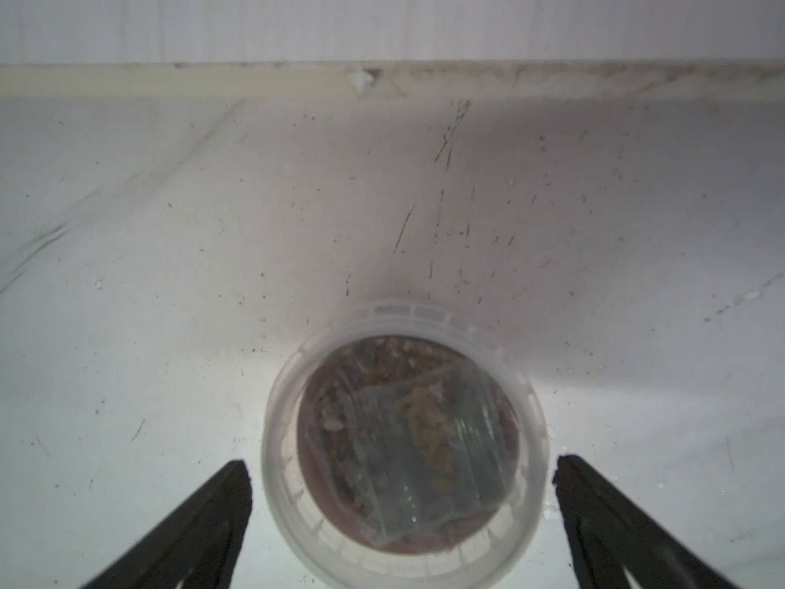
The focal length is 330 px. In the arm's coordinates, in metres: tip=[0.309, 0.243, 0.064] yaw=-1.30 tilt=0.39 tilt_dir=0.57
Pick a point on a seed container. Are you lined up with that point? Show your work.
Seed container: at (404, 444)
Going straight down, the gripper lands at: (402, 476)
Gap right in the image: about 0.001 m
Gap up in the image: about 0.015 m
Image right, in the arm's axes = (cos(yaw), sin(yaw)) = (cos(-1.30), sin(-1.30)) = (0.267, -0.964)
Image up, in the arm's axes = (-sin(yaw), cos(yaw)) = (0.964, 0.267)
Move = gap right * image right + gap up * image up = 0.001 * (0.267, -0.964) + 0.015 * (0.964, 0.267) = (0.015, 0.003) m
Goal = tip + move = (0.309, 0.243) + (0.015, 0.003) = (0.324, 0.246) m
Length of the move = sqrt(0.015^2 + 0.003^2) = 0.015 m
Lined up (within 0.02 m)? 0.015 < 0.02, so yes
